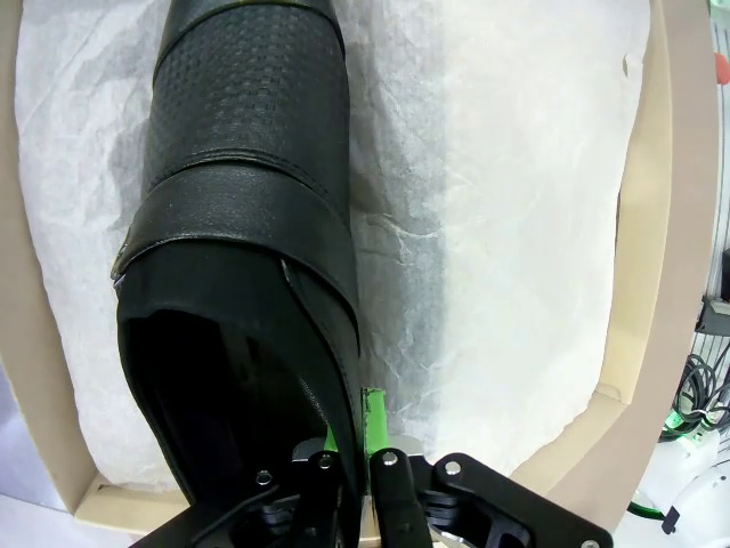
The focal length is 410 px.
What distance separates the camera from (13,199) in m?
0.15

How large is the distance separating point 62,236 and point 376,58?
0.552 ft

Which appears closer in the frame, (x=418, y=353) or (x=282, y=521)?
(x=282, y=521)

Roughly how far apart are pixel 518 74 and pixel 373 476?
0.16 m

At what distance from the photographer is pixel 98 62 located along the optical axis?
0.15 m

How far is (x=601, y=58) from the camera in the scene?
195 mm

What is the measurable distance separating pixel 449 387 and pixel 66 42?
0.25 metres

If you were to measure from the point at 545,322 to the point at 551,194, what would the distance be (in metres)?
0.07

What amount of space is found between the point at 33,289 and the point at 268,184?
180mm

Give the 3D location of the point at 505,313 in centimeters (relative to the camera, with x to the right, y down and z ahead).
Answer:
(6.5, 1.3, 18.5)

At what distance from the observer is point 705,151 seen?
280mm

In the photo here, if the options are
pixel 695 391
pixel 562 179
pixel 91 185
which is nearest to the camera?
pixel 91 185

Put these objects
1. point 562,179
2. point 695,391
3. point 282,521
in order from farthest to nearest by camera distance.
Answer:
point 695,391
point 562,179
point 282,521

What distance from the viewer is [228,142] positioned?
3.61 inches

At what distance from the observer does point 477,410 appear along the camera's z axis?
18.8 cm

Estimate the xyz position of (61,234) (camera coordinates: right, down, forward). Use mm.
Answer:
(-151, -25, 167)

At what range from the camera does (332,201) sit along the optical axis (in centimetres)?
10.7

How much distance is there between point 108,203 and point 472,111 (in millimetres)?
163

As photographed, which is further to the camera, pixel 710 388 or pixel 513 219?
pixel 710 388

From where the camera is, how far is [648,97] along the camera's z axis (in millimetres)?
233

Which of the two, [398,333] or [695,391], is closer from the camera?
[398,333]

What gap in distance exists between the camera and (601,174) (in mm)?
235

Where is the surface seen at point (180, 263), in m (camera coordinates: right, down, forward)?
(-0.037, -0.004, 0.079)
